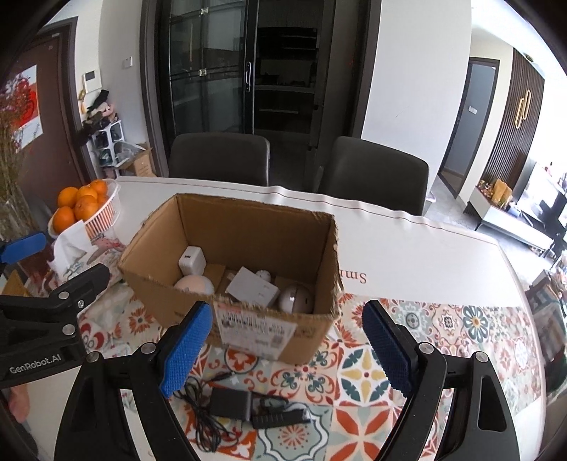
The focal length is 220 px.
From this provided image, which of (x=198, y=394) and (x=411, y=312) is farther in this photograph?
(x=411, y=312)

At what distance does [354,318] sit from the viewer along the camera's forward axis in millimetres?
334

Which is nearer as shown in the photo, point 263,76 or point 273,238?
point 273,238

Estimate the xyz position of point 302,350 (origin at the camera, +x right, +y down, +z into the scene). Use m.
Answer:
(0.018, 0.119, 0.223)

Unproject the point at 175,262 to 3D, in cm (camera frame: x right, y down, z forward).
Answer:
(-18.0, 3.0, 32.3)

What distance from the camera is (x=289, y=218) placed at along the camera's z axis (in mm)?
284

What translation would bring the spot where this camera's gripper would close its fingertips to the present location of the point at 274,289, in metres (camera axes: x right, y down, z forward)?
(-0.019, 0.029, 0.186)

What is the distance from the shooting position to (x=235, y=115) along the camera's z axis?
129.9cm

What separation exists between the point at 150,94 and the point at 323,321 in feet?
6.076

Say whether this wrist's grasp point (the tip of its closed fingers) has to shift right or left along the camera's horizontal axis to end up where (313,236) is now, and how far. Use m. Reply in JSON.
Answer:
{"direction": "right", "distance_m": 0.036}

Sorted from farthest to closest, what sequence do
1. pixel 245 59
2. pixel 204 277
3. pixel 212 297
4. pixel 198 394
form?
pixel 245 59, pixel 204 277, pixel 198 394, pixel 212 297

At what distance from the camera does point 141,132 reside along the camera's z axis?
52.24 inches

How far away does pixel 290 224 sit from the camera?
290mm

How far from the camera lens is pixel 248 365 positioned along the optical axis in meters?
0.272

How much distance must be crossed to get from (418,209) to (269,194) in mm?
535

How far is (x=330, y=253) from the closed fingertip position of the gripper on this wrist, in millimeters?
137

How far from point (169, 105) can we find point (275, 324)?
180.5cm

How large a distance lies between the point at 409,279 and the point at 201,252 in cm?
40.5

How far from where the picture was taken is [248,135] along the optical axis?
60.0 cm

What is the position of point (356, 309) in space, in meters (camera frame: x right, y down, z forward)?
(0.119, 0.111, 0.346)

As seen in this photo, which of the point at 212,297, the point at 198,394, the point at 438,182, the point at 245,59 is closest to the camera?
the point at 212,297

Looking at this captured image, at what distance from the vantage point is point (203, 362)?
0.268m

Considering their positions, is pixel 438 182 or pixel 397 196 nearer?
pixel 397 196

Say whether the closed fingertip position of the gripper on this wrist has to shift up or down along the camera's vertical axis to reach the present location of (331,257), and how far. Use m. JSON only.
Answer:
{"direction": "up", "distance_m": 0.021}

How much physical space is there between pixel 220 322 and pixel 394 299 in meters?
0.311

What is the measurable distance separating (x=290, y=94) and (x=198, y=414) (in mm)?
3415

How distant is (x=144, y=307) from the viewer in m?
0.314
